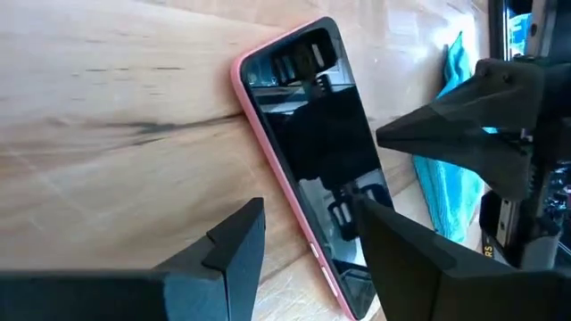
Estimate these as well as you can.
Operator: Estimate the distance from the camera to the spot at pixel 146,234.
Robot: The z-distance from the camera to the spot at pixel 146,234 is 8.8 centimeters.
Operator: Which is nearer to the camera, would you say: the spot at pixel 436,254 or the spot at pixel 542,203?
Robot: Measured from the camera, the closer of the spot at pixel 436,254 and the spot at pixel 542,203 is the spot at pixel 436,254.
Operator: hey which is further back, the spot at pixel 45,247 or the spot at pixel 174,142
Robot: Of the two, the spot at pixel 45,247 and the spot at pixel 174,142, the farther is the spot at pixel 174,142.
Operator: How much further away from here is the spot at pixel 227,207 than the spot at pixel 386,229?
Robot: Along the depth axis, the spot at pixel 227,207 lies beyond the spot at pixel 386,229 by 2.5 centimeters.
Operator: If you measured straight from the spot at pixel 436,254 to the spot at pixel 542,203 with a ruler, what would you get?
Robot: In the real scene, the spot at pixel 436,254 and the spot at pixel 542,203 are separated by 14.3 centimeters, point to point.
